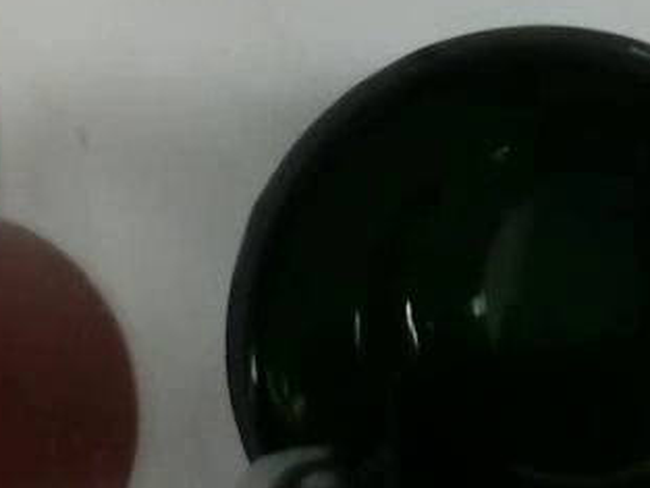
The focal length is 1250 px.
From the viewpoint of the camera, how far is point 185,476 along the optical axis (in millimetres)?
268

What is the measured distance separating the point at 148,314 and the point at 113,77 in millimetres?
50

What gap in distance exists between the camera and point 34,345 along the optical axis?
0.775 feet

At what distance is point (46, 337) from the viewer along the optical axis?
24.2 cm

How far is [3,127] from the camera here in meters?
0.275

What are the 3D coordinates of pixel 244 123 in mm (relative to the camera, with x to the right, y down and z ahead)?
(-17, -25, 262)

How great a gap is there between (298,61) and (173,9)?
2.9 cm

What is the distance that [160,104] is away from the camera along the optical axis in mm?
267

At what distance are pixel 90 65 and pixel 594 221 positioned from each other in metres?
0.111

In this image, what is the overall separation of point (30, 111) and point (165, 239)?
0.040 meters

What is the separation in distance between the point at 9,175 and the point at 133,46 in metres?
0.038

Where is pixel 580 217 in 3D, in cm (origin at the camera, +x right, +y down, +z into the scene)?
(4.9, -0.5, 24.0)

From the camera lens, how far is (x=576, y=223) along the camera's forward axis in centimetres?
24.1

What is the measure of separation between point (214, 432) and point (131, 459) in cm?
1.8

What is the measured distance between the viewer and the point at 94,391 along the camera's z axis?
0.250 m

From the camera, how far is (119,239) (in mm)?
269

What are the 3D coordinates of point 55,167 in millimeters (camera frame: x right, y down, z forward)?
(-57, -16, 272)

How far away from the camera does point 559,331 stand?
245 millimetres
